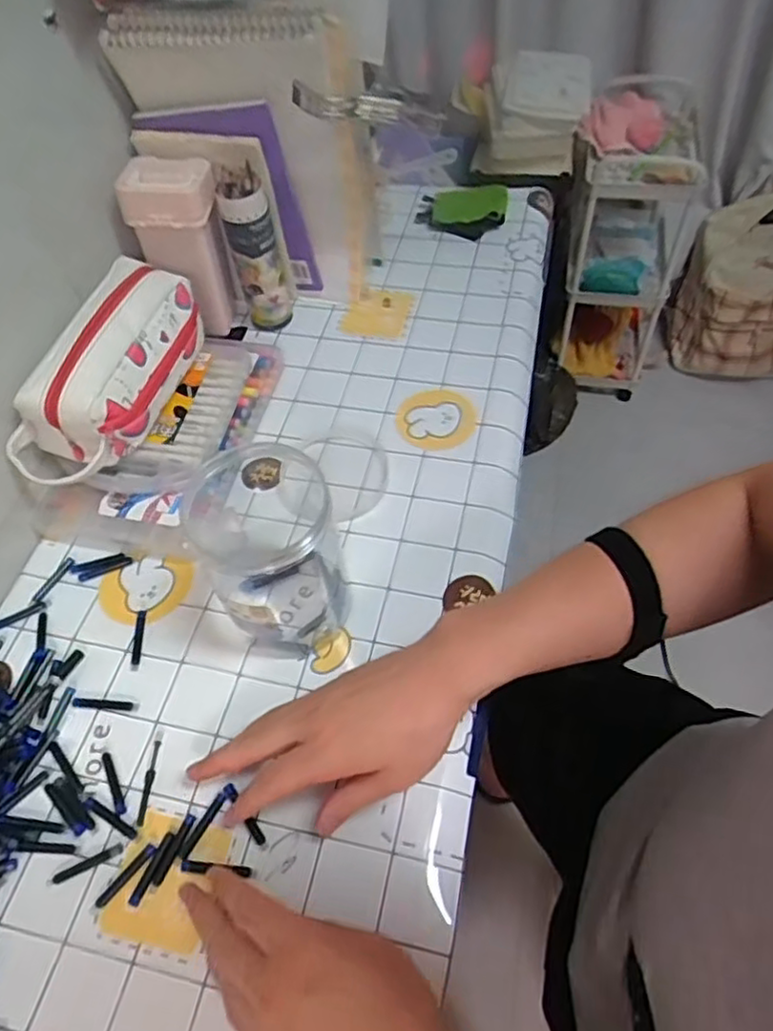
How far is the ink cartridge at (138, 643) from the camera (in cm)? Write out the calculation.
Edges: (141, 610), (134, 669)
Actual span ≈ 4.8 cm
Apparent span = √((141 - 134)² + (669 - 610)²) = 59 px
Focal length ≈ 670 px
Distance from the camera = focal length · actual span / apparent span = 670 · 4.8 / 59 = 54.5 cm
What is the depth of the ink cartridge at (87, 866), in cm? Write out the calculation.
Edges: (51, 881), (123, 847)
Actual span ≈ 5.3 cm
Apparent span = √((123 - 51)² + (881 - 847)²) = 80 px
Distance from the camera = focal length · actual span / apparent span = 670 · 5.3 / 80 = 44.4 cm
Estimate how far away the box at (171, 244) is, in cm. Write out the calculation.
Edges: (177, 159), (209, 335)
Actual span ≈ 18.6 cm
Apparent span = √((209 - 177)² + (335 - 159)²) = 179 px
Distance from the camera = focal length · actual span / apparent span = 670 · 18.6 / 179 = 69.6 cm
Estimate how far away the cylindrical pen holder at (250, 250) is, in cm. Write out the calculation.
Edges: (240, 197), (274, 331)
Actual span ≈ 14.5 cm
Apparent span = √((274 - 240)² + (331 - 197)²) = 138 px
Distance from the camera = focal length · actual span / apparent span = 670 · 14.5 / 138 = 70.4 cm
